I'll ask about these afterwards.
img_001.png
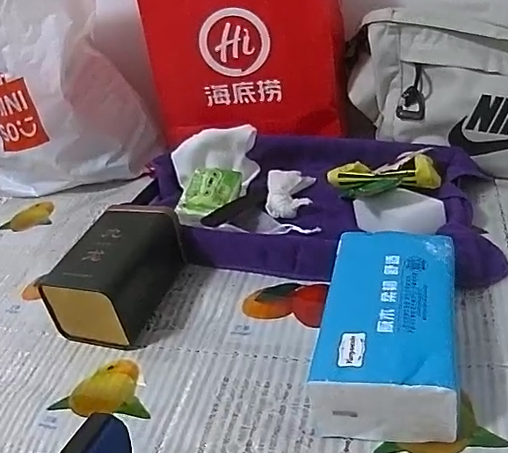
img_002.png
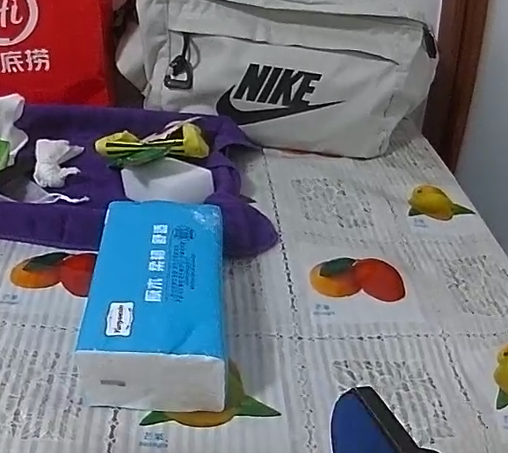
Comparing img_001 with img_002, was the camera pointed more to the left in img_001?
yes
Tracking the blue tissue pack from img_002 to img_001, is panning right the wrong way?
no
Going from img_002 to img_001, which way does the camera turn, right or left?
left
